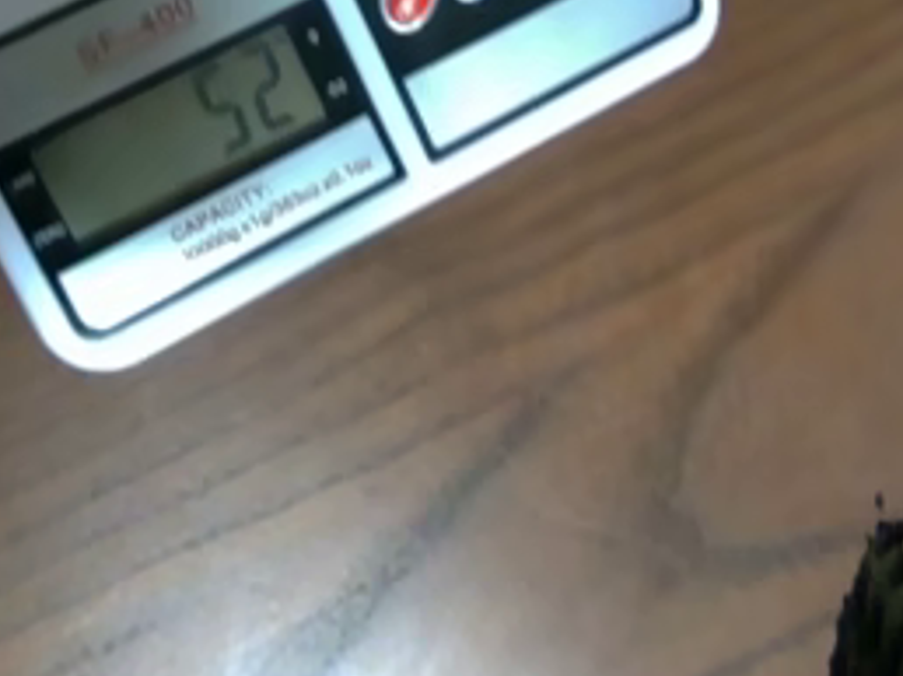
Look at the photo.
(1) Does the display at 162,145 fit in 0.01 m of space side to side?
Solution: no
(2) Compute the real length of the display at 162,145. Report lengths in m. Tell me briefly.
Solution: Taking its longest dimension, the display at 162,145 measures about 0.051 m.
